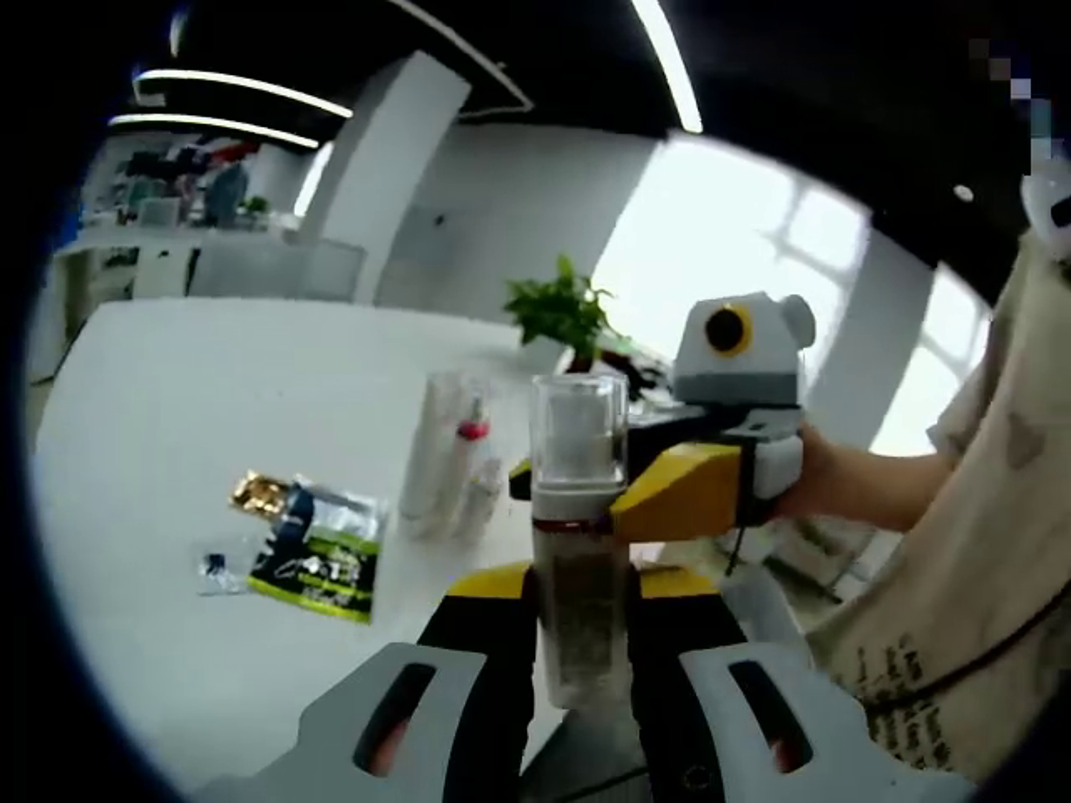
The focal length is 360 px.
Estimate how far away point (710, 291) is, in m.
2.23
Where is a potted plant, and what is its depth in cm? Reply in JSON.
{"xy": [559, 310], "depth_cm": 107.8}
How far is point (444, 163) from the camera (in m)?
2.73
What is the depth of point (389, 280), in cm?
304.4
